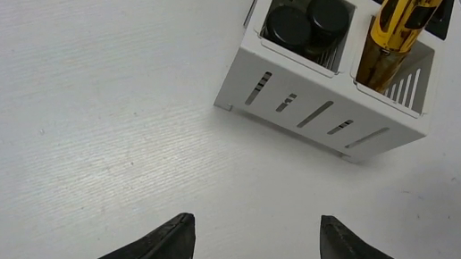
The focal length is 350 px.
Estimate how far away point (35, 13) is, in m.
0.356
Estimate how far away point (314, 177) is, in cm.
42.6
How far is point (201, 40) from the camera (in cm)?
40.7
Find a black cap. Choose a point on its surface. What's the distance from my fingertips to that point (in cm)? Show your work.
Where the fingertips would meet: pixel (255, 221), depth ~ 14.9 cm
Black cap: pixel (288, 26), depth ~ 29.3 cm
Ahead = object depth - fingertip depth = 29.3 - 14.9 = 14.4 cm
Right of the fingertips ~ 2.2 cm
Down from the fingertips ~ -14.7 cm
Distance = sqrt(ahead**2 + right**2 + down**2) = sqrt(14.4**2 + 2.2**2 + (-14.7)**2) = 20.7 cm
